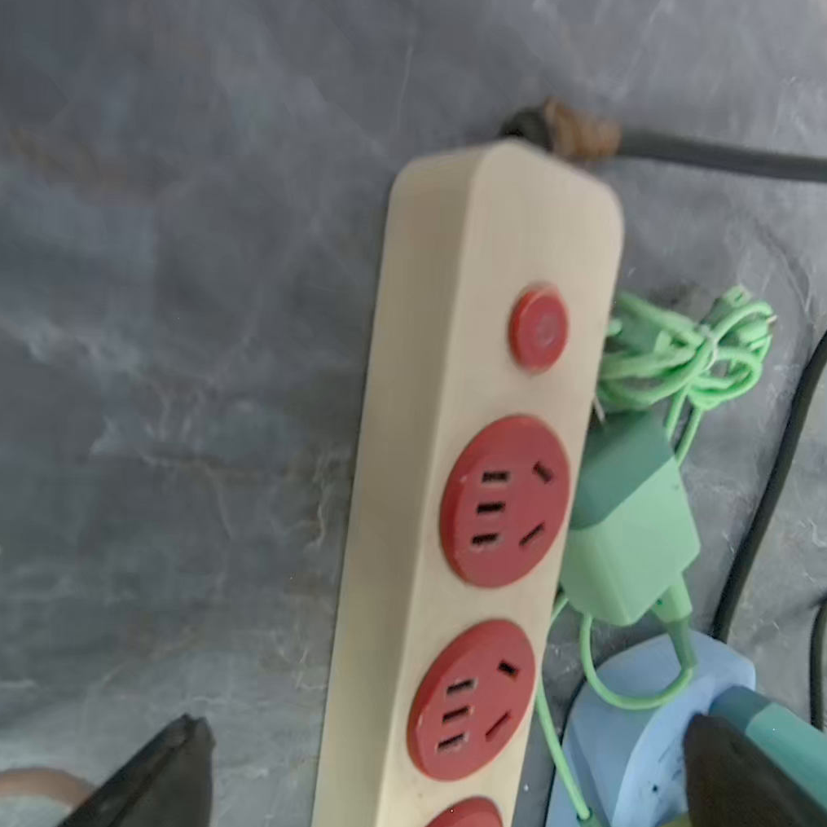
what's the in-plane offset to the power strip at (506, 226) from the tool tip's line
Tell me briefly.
Approximately 1.0cm to the right and 7.4cm up.

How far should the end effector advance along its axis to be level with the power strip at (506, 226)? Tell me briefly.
Roughly 4.9cm.

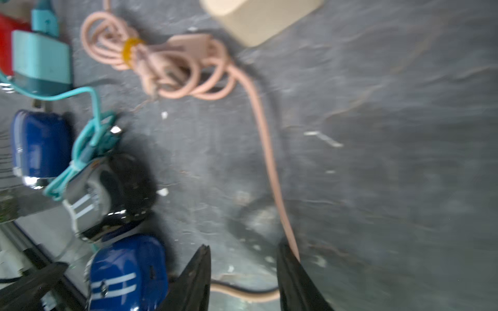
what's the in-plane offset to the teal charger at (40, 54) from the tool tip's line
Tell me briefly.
Approximately 17.0cm to the left and 9.3cm up.

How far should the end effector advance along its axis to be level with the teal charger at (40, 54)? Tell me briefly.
Roughly 10.0cm.

